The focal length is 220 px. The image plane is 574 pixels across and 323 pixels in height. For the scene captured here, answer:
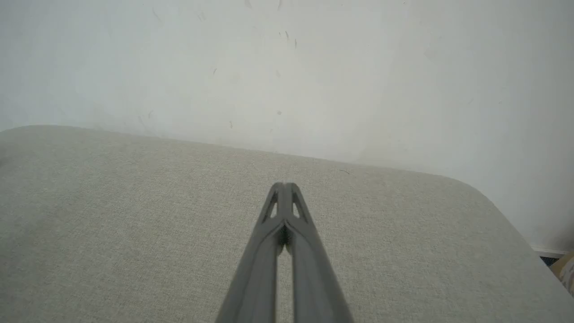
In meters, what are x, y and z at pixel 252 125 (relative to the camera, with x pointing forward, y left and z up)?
(0.569, 0.086, 0.092)

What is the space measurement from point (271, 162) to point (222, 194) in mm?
129

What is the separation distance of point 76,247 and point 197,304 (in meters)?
0.15

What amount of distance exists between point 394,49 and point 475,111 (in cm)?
23.0

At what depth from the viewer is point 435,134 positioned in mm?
507

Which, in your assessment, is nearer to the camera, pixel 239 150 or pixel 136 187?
pixel 136 187

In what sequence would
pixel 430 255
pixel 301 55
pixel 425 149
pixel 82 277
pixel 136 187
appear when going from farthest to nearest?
1. pixel 425 149
2. pixel 301 55
3. pixel 136 187
4. pixel 430 255
5. pixel 82 277

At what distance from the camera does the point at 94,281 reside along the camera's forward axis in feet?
0.67

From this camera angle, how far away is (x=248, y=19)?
0.43m

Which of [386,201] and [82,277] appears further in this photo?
[386,201]

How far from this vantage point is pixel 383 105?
0.49 meters

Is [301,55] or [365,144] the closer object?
[301,55]

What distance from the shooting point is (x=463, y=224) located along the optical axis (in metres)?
0.33

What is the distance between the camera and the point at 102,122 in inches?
25.18

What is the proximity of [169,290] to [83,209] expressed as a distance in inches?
6.89

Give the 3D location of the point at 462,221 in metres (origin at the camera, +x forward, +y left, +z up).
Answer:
(0.338, -0.276, -0.094)

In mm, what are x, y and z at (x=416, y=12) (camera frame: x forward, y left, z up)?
(379, -232, 265)

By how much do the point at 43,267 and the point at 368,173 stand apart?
1.544 feet

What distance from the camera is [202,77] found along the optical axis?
0.51m

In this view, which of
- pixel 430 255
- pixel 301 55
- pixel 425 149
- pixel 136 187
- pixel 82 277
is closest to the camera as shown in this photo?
pixel 82 277

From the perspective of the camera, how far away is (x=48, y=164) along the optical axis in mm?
351

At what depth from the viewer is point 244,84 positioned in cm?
50.9

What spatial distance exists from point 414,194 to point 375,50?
282mm
